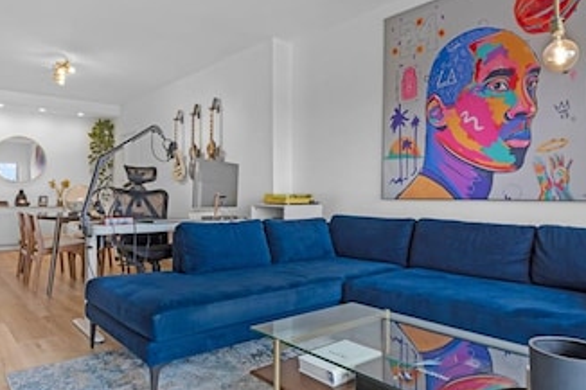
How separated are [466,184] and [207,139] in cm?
345

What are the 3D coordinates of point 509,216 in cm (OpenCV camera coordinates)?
(149, 15, 304)

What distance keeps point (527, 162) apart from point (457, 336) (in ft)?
5.45

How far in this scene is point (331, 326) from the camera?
1843mm

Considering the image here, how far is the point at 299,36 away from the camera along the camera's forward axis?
15.2 ft

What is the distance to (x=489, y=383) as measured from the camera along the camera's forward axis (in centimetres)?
130

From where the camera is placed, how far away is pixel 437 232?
316cm

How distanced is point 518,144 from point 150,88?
5.53 metres

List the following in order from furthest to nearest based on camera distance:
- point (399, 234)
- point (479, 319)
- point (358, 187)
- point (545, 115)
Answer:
point (358, 187) → point (399, 234) → point (545, 115) → point (479, 319)

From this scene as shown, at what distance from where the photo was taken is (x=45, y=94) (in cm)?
706

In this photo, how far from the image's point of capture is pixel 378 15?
3.90m

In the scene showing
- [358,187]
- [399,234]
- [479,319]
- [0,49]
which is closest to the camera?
[479,319]

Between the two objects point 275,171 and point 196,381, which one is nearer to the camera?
point 196,381

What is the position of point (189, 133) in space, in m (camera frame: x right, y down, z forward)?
(-1.37, -0.82, 6.05)

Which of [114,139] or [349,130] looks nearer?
[349,130]

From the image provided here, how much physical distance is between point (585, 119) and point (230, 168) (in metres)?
3.45

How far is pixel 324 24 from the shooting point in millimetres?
4290

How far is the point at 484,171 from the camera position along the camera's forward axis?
10.3 ft

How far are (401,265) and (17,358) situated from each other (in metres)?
2.55

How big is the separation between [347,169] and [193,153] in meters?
2.53

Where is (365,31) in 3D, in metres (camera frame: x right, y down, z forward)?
(0.66, -1.46, 4.02)

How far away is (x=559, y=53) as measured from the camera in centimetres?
227

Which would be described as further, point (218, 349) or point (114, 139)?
point (114, 139)
